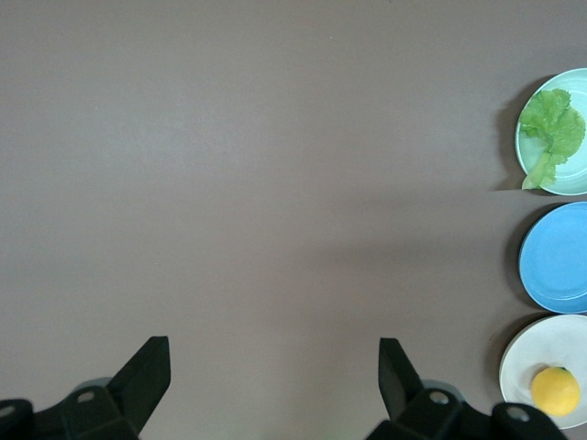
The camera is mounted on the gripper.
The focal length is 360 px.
- Let me know the depth of the lettuce at x=552, y=128. No need to be exact. Write numbers in words.
- Five hundred fifty-eight millimetres.
- Calculate the distance from pixel x=64, y=353 to the lettuce at x=552, y=128. No need to be exact. Write numbers in words.
- Nine hundred nineteen millimetres.
- How far from pixel x=116, y=337 is the lemon at x=557, y=391? No need to be exact. Write numbers in words.
- Seven hundred eighty-two millimetres.
- Say how far pixel x=348, y=326 is from pixel x=320, y=186. No need to be exact. Write numbers in words.
- Two hundred fifty-seven millimetres.
- Checking: how far is the lemon at x=557, y=391 from my camera right now? No need to be exact. Write numbers in words.
- Six hundred twelve millimetres.
- Less than 300 millimetres between the lens and pixel x=348, y=326? Write 1 for yes and 0 for no.
- 0
- How far does the camera sit from pixel x=501, y=91? No need to be exact. Write numbers in words.
- Five hundred seventy-six millimetres.
